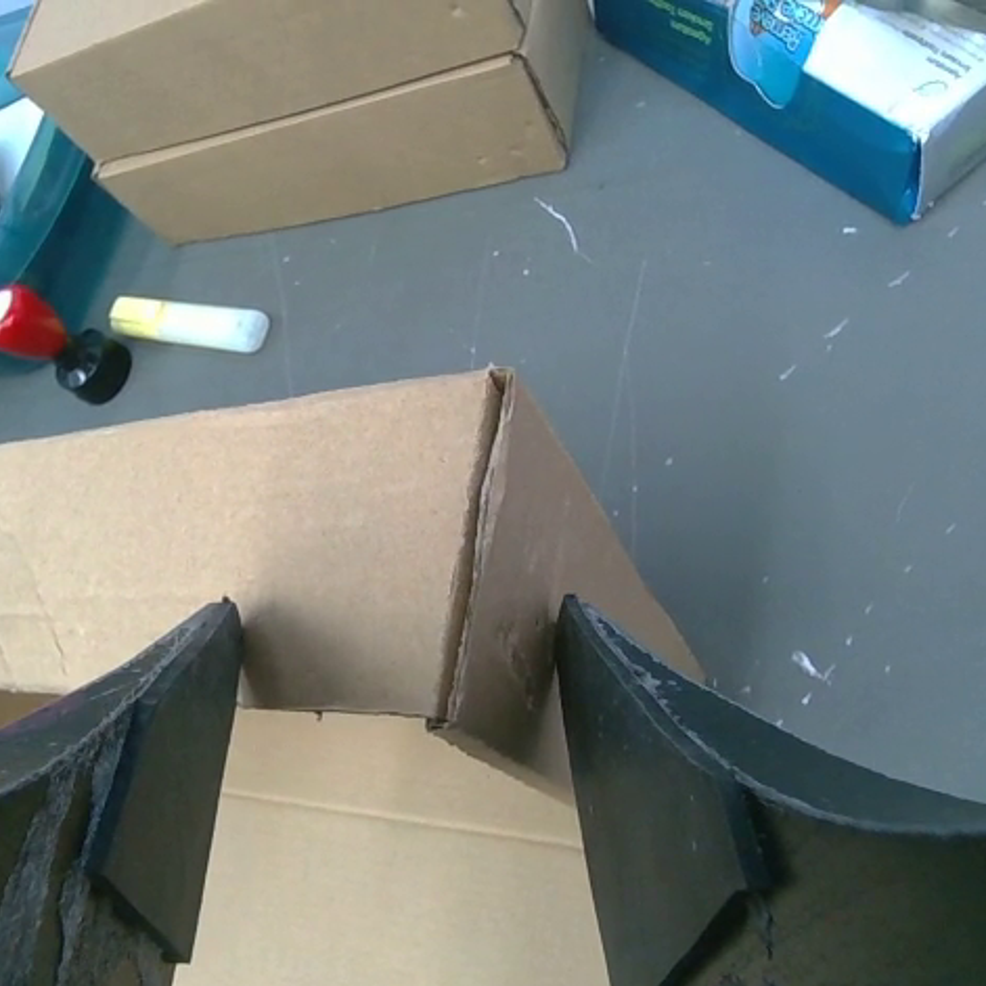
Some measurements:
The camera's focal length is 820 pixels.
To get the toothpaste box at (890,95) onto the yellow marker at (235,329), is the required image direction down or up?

down

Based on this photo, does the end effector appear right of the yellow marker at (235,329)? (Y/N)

Y

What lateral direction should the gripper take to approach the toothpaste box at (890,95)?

right

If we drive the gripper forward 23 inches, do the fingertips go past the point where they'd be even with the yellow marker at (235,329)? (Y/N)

Y

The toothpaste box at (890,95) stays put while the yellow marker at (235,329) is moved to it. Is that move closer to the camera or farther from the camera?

closer

